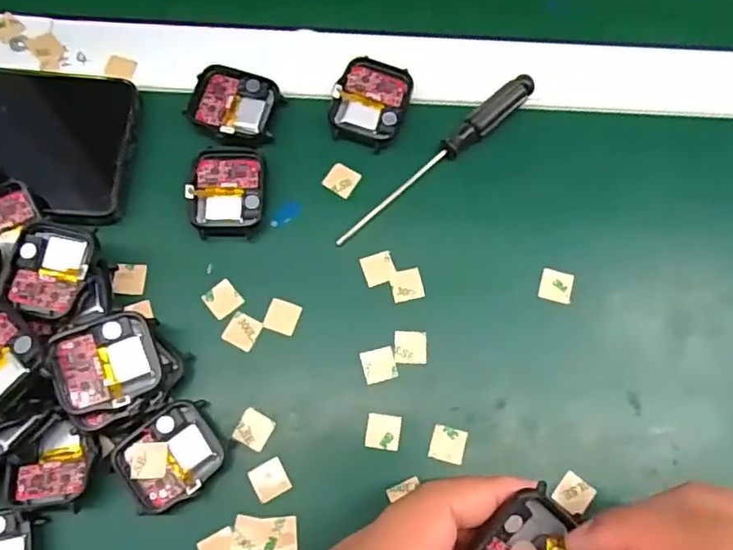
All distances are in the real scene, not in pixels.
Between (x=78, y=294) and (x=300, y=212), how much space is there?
11.0cm

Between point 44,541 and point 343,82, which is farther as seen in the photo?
point 343,82

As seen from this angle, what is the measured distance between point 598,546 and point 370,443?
10.6 centimetres

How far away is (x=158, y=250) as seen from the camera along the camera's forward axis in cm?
29.9

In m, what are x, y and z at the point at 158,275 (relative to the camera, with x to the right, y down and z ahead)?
(-0.103, 0.000, 0.296)

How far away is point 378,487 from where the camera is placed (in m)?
0.267

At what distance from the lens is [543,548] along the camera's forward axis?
8.63 inches

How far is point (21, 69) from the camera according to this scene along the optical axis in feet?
1.030

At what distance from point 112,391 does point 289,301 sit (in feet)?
0.292

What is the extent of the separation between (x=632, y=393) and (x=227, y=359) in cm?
19.3

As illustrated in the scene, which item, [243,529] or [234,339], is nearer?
[243,529]

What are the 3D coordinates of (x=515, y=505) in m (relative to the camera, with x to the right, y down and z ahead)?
(0.054, 0.084, 0.216)

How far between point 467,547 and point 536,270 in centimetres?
13.9

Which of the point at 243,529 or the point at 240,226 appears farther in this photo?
the point at 240,226

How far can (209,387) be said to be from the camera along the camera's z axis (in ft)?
0.906

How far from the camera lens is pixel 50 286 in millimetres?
264

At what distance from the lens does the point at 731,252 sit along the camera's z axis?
1.003 feet

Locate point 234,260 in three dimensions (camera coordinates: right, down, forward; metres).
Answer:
(-0.065, -0.007, 0.296)

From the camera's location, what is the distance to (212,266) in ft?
0.967

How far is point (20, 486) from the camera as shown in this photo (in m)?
0.252

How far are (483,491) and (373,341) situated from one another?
9.3 centimetres
